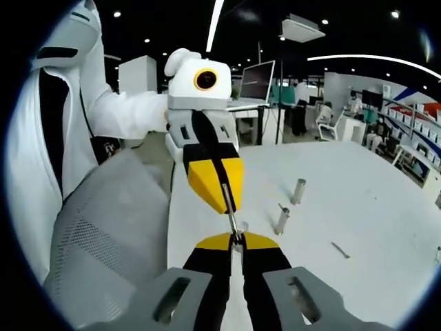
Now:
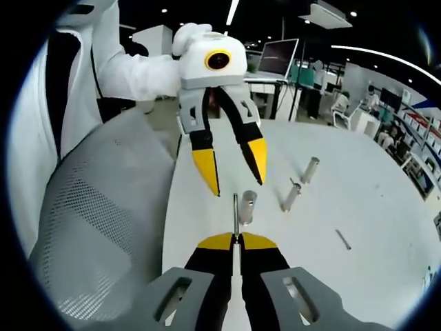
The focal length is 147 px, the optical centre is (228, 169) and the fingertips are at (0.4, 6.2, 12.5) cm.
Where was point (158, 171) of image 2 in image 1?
[154, 207]
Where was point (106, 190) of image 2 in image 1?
[107, 228]
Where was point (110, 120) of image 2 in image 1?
[105, 161]
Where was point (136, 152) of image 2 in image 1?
[130, 189]
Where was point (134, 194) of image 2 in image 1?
[133, 230]
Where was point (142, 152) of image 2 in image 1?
[136, 188]
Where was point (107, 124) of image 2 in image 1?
[102, 165]
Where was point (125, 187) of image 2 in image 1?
[124, 223]
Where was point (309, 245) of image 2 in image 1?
[305, 261]
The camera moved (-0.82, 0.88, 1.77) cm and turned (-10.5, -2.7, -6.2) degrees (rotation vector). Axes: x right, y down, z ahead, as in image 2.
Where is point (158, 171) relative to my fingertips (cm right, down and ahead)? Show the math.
In image 1: (154, 207)
Lens distortion: too large to triangulate
Depth by eye ≈ 28.3 cm
Right of the camera ≈ -14.7 cm
Down from the camera ≈ 0.5 cm
From the fingertips = (right, down, depth) - fingertips = (-14.7, 0.5, 28.3) - (0.4, 6.2, 12.5) = (-15.1, -5.7, 15.8) cm
If I closed now, would that point be between the fingertips? no
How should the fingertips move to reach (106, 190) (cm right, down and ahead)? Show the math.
In image 1: (107, 228)
Lens distortion: too large to triangulate
Depth by eye ≈ 15.9 cm
Right of the camera ≈ -18.2 cm
Down from the camera ≈ 3.2 cm
From the fingertips = (right, down, depth) - fingertips = (-18.2, 3.2, 15.9) - (0.4, 6.2, 12.5) = (-18.6, -3.0, 3.4) cm
If I closed now, would that point be between the fingertips? no
